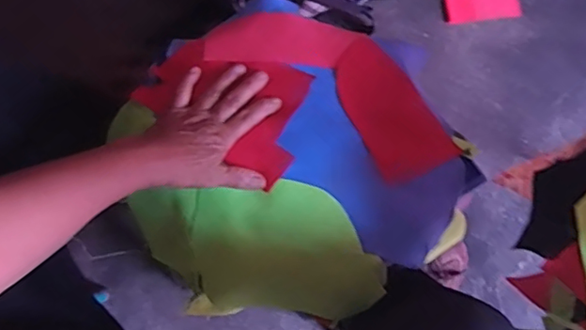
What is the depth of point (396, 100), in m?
0.584
